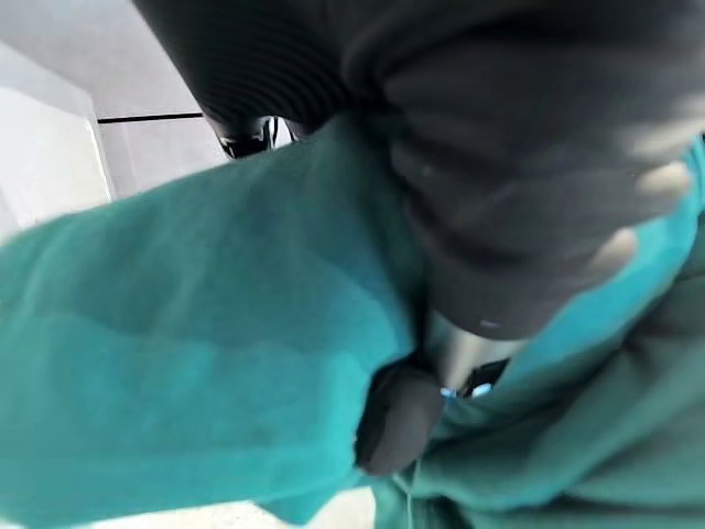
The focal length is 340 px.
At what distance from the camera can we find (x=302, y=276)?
0.077m

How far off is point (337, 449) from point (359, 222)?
0.051 metres

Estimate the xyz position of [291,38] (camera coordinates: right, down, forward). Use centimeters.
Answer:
(-1.3, -4.7, 6.5)

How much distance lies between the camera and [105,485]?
0.273 ft

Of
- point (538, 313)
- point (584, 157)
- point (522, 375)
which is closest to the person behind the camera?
point (584, 157)

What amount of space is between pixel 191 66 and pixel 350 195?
44mm

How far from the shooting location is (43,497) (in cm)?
8.5

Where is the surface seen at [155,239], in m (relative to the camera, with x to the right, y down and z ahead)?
(-0.052, -0.011, 0.088)

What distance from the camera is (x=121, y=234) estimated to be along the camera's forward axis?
0.291 feet

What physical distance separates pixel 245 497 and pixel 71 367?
0.170 feet

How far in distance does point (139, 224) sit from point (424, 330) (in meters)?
0.078

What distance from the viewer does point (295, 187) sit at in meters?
0.078

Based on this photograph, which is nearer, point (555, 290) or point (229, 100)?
point (555, 290)

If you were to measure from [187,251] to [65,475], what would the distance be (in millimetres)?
62

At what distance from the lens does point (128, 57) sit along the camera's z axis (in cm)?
40.6

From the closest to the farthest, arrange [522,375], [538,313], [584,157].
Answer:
[584,157] < [538,313] < [522,375]

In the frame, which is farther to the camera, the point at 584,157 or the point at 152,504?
the point at 152,504

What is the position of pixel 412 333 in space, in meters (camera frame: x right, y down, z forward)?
(0.012, 0.011, 0.079)

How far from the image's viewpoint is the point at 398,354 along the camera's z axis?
0.079m

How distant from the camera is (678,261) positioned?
0.090 metres

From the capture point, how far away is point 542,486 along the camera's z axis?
99 millimetres
